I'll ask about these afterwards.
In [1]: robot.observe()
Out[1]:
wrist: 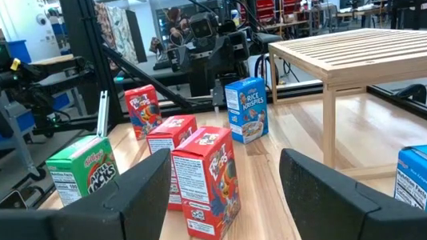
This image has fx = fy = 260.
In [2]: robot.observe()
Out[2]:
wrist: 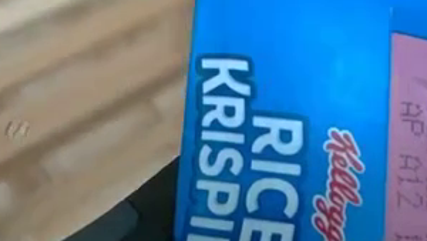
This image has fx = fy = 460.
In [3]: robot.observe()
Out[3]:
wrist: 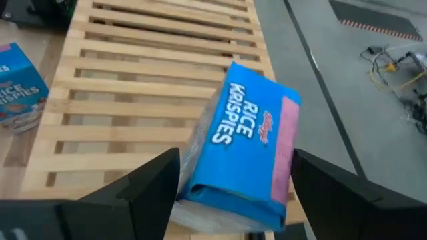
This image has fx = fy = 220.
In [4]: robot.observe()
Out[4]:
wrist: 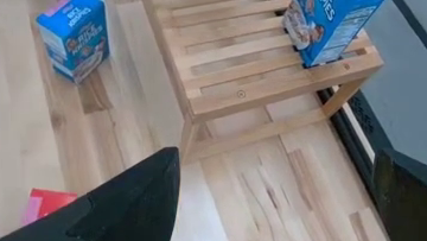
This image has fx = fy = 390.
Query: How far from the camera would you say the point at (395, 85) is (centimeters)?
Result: 169
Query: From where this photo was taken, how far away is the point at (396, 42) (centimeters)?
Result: 181
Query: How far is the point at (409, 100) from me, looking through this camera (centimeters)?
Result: 167
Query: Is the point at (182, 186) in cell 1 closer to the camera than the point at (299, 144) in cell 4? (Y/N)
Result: Y
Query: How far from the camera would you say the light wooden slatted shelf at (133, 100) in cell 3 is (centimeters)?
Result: 23
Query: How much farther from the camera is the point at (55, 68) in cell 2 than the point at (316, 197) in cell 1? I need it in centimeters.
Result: 15
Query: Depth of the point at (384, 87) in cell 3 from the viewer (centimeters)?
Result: 212
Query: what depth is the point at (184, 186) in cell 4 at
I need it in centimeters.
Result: 54
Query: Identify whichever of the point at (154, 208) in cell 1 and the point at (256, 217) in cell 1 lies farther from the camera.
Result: point at (256, 217) in cell 1
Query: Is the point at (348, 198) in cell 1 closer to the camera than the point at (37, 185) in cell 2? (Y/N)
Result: Y
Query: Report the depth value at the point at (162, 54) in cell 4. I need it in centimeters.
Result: 62
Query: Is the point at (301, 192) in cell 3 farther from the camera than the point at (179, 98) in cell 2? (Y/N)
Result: N
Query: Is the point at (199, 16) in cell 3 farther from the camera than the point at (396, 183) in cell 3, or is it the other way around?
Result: point at (396, 183) in cell 3
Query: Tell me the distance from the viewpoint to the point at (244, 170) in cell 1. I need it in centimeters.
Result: 44
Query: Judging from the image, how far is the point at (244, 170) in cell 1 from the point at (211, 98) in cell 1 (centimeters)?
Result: 41
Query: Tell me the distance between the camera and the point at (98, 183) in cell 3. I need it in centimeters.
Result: 18
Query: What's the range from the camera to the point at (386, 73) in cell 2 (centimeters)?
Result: 7
